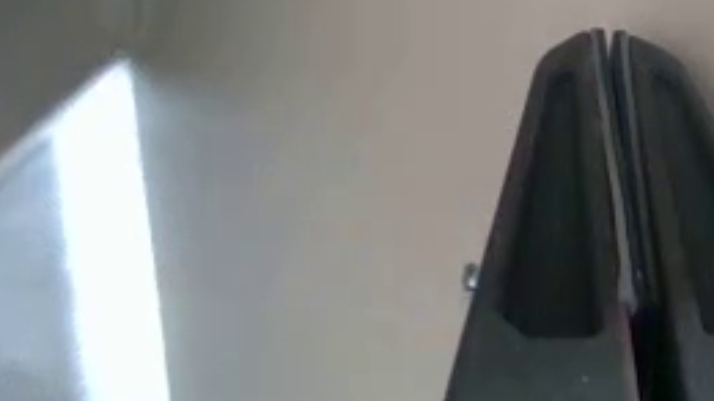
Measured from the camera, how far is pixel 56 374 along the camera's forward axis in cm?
72.2

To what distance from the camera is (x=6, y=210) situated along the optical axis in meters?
0.760

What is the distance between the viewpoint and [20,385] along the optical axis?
71.3 centimetres

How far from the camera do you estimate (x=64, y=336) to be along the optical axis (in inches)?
28.90
